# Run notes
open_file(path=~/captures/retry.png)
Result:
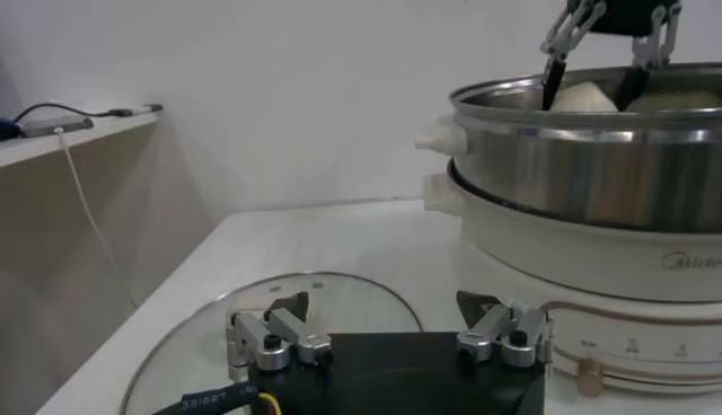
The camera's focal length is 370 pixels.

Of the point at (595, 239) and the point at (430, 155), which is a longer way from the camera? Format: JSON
{"value": "point at (430, 155)"}
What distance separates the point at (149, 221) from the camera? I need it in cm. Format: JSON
{"value_cm": 76.3}
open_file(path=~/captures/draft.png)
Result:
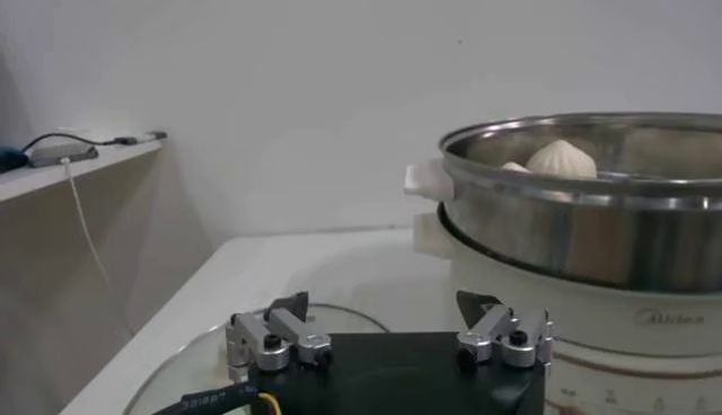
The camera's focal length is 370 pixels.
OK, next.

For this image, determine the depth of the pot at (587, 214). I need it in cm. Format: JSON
{"value_cm": 23.1}
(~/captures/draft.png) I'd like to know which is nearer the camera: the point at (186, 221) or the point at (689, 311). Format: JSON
{"value": "point at (689, 311)"}
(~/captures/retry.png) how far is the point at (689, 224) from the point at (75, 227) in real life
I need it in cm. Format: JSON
{"value_cm": 97.9}
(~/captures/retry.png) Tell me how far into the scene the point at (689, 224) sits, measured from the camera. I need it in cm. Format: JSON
{"value_cm": 21.8}
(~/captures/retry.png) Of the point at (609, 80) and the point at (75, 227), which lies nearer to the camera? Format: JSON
{"value": "point at (609, 80)"}
